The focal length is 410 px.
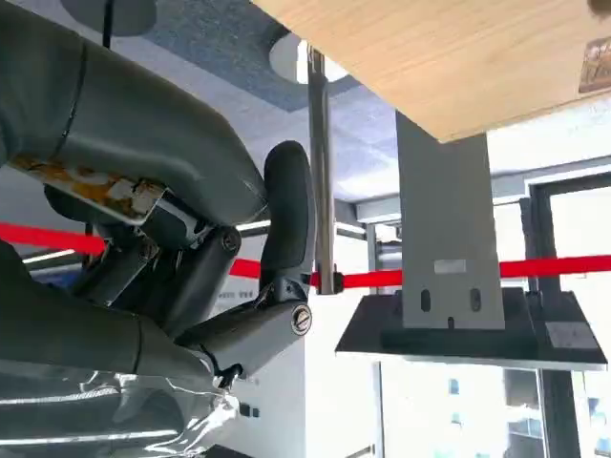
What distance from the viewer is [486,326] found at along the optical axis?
34.04 inches

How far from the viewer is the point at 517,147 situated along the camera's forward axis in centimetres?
242.4

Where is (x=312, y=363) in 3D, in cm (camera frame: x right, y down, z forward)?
(4.0, 88.1, 272.1)

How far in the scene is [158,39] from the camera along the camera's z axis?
1.374m

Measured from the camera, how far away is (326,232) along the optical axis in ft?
4.323

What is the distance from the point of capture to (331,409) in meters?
2.885

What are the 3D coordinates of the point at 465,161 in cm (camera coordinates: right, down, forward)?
(35.5, -15.1, 96.0)

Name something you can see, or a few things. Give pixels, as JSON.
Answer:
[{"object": "yellow-brown card", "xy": [88, 186]}]

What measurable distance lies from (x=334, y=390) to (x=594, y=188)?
2.178 m

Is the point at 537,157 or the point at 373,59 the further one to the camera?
the point at 537,157

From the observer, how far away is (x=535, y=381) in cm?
298.0

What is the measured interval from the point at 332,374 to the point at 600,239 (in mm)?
1939

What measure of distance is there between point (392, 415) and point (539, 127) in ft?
8.197

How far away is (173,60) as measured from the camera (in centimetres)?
149.5

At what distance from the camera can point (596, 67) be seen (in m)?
0.349

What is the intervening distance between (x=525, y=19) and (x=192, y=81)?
1552 mm

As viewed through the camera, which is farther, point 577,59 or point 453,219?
point 453,219

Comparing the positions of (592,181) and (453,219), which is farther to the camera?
(592,181)
